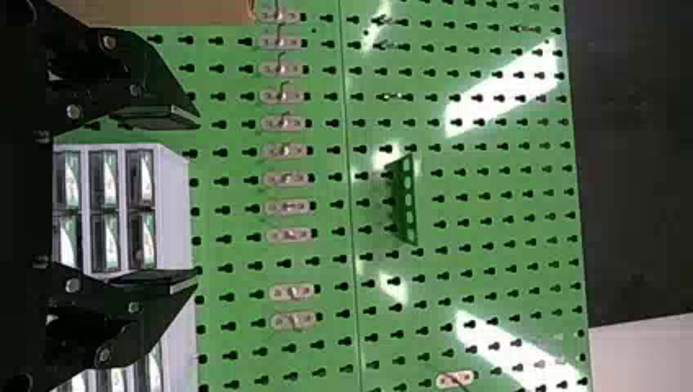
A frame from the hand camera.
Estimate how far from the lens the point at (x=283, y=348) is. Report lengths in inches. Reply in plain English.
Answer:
From the look of it, the point at (x=283, y=348) is 25.7 in from the camera.
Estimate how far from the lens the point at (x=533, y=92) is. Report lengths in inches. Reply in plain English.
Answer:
From the look of it, the point at (x=533, y=92) is 30.2 in from the camera.
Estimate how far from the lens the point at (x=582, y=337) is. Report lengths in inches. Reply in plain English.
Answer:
From the look of it, the point at (x=582, y=337) is 30.0 in from the camera.
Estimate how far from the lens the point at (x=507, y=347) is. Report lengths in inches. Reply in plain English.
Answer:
From the look of it, the point at (x=507, y=347) is 28.7 in from the camera.
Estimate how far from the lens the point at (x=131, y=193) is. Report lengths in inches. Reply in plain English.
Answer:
From the look of it, the point at (x=131, y=193) is 18.4 in from the camera.
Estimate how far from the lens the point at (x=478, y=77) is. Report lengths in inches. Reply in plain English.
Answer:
From the look of it, the point at (x=478, y=77) is 29.4 in from the camera.
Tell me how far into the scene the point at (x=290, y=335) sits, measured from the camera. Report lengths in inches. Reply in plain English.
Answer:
Seen from the camera, the point at (x=290, y=335) lies at a depth of 25.5 in.
